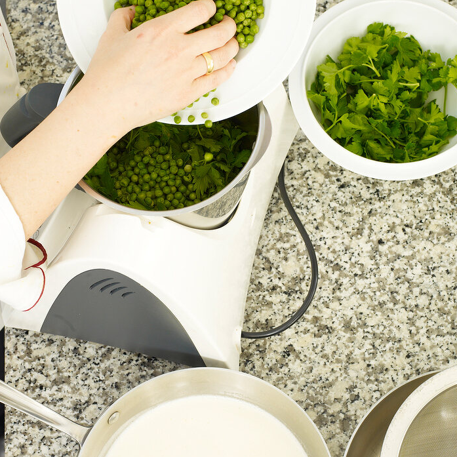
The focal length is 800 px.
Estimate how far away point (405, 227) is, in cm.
105.4
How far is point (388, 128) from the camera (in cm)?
98.9
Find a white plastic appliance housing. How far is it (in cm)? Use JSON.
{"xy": [168, 256], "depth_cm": 83.0}
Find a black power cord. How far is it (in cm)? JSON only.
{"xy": [313, 269], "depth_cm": 104.3}
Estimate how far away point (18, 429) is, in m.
0.99
